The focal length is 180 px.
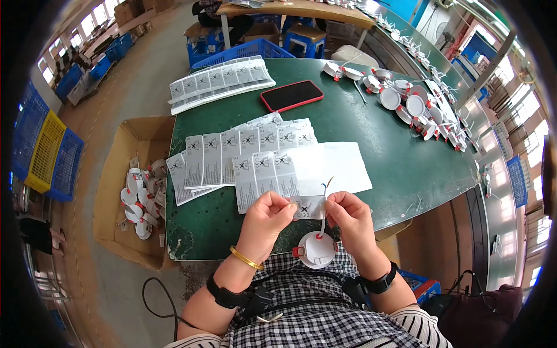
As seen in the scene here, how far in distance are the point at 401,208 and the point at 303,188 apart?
254mm

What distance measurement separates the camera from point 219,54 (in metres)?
1.113

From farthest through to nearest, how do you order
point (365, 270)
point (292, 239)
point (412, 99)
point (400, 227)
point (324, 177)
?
point (400, 227), point (412, 99), point (324, 177), point (292, 239), point (365, 270)

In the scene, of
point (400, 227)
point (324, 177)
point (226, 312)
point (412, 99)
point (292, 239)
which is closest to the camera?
point (226, 312)

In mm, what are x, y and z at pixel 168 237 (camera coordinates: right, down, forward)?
(-242, 130, 294)

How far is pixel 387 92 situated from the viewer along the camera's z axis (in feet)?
1.482

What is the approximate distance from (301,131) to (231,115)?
18.1 cm

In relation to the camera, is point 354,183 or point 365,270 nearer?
point 365,270

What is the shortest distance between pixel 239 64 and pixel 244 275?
549 millimetres

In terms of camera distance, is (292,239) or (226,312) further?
(292,239)

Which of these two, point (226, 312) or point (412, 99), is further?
point (412, 99)

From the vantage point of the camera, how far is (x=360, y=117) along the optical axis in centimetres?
45.3

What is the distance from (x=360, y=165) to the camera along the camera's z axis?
39.4 cm

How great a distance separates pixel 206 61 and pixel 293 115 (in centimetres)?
113.7

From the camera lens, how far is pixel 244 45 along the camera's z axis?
3.846 feet

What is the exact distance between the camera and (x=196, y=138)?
0.358 meters

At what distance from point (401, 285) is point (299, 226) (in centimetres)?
24.7

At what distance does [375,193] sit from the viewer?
373 millimetres

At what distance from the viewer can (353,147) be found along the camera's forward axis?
40.9cm

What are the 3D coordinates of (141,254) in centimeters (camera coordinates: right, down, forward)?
(-48.5, 26.8, 40.9)

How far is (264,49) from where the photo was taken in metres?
1.236

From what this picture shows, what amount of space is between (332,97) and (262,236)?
42.1 centimetres

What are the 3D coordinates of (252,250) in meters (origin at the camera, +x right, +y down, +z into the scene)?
(-0.046, 0.110, 0.240)
